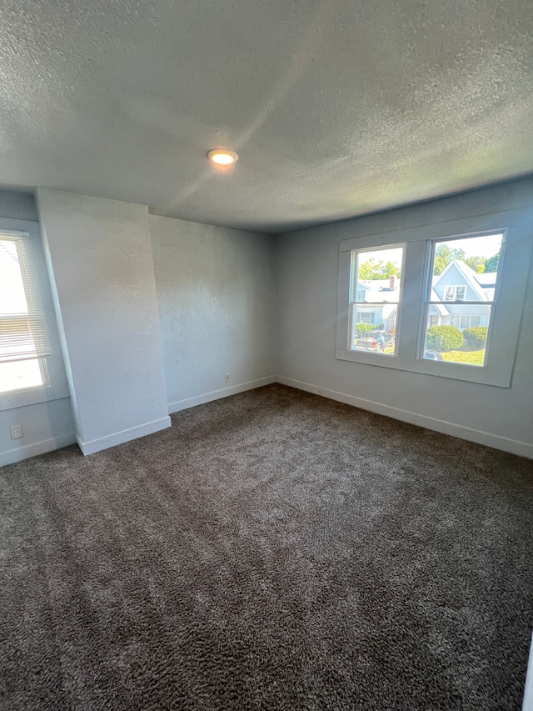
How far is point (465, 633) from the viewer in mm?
1313

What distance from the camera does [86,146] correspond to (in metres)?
1.75

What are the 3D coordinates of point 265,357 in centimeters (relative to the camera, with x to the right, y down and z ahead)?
(-2, 3, 490)

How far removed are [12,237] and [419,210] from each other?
3975 millimetres

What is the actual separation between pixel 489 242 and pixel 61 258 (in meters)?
3.94

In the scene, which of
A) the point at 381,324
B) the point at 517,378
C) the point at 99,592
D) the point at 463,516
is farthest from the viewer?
the point at 381,324

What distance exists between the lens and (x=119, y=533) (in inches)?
75.0

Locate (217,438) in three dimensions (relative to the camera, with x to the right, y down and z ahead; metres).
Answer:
(-0.53, 0.91, 3.12)

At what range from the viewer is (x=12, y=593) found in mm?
1522

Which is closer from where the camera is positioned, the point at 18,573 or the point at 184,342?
the point at 18,573

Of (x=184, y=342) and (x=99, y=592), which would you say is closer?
(x=99, y=592)

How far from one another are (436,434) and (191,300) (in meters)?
3.37

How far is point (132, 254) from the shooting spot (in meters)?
2.94

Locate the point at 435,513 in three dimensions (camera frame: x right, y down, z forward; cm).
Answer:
(120, 112, 202)

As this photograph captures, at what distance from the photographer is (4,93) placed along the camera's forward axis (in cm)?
126

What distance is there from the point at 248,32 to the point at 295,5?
180 millimetres

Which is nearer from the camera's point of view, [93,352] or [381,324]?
[93,352]

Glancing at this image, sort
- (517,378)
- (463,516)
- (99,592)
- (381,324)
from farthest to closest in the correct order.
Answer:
(381,324) > (517,378) > (463,516) > (99,592)

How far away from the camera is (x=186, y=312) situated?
149 inches

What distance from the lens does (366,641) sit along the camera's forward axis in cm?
129

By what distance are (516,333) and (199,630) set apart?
3.23 metres

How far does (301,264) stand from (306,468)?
2.96 meters

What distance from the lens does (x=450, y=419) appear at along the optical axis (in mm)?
3096
